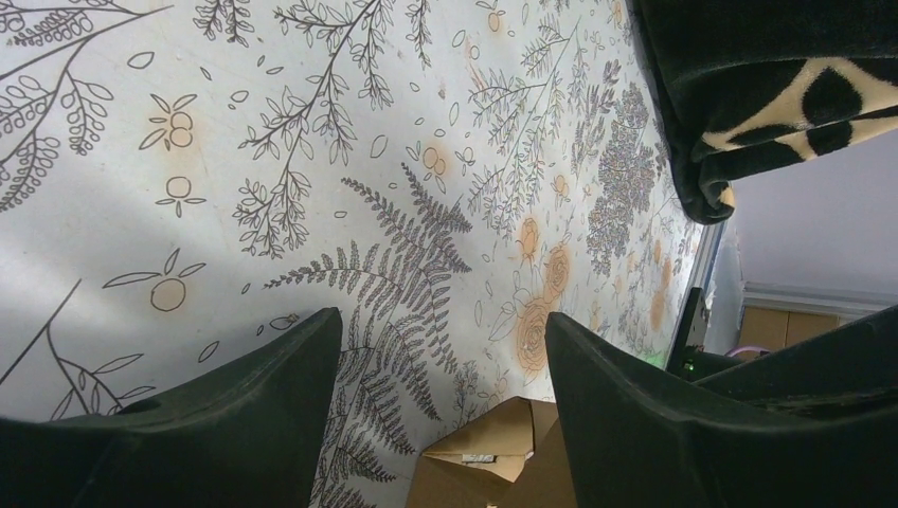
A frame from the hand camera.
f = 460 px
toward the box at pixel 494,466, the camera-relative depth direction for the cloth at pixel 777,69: closer
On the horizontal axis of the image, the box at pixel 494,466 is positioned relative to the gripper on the right.
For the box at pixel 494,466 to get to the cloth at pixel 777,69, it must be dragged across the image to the right.
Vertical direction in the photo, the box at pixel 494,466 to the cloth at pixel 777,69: up.
